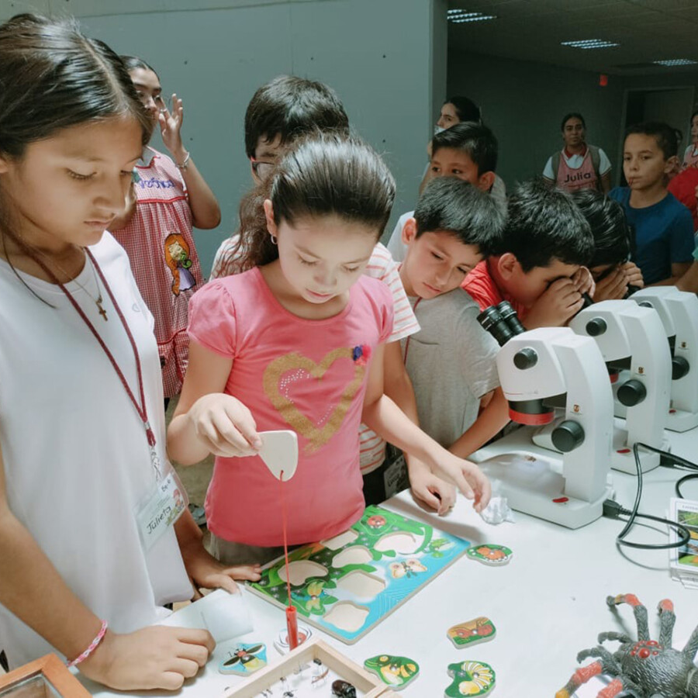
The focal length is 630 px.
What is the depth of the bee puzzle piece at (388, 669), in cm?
88.2
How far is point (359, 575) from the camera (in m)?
1.083
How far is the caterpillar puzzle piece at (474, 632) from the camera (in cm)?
95.3
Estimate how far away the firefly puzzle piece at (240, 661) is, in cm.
89.1
